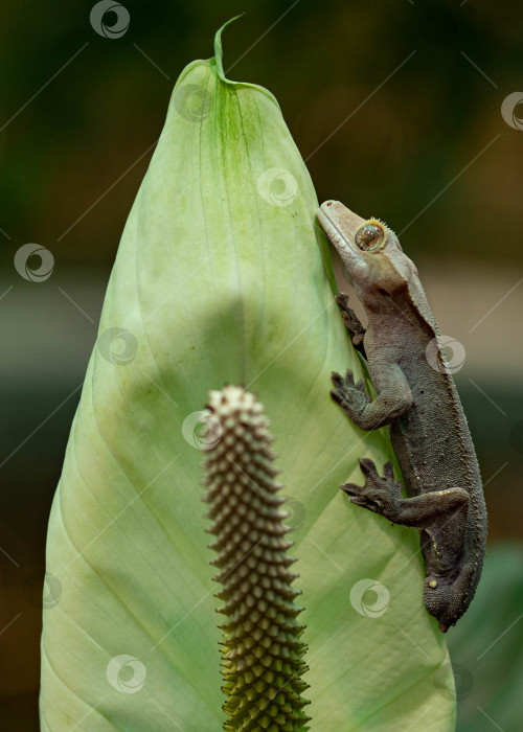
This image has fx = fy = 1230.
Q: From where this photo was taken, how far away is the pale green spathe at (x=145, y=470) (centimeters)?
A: 27.8
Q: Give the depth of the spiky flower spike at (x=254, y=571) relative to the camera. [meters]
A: 0.249
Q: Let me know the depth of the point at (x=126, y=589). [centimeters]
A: 28.4
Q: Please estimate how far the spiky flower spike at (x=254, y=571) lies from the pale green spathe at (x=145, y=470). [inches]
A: 1.6
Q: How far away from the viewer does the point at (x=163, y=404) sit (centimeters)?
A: 27.6
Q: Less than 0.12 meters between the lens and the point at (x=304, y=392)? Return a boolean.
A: false
